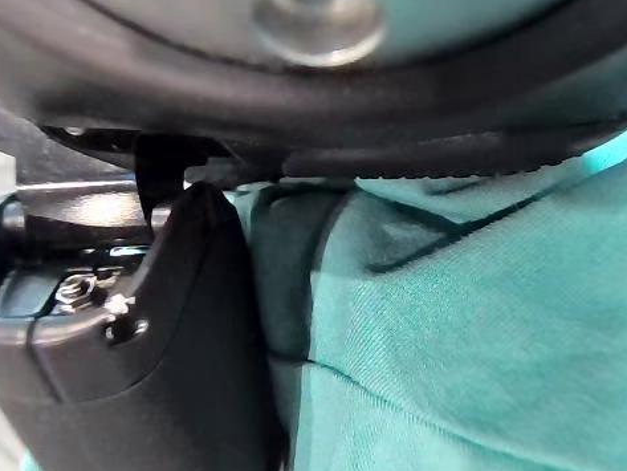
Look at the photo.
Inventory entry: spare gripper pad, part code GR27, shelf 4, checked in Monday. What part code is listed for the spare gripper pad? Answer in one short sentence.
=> The part code is GR27.
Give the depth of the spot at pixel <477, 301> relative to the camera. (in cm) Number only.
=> 6.7
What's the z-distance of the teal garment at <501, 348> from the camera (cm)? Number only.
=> 6.6
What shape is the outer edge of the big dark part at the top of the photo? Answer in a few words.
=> Curved, like an arc
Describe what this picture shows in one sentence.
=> A close-up shows black gripper parts with some metal hardware pressed up against folded teal fabric.
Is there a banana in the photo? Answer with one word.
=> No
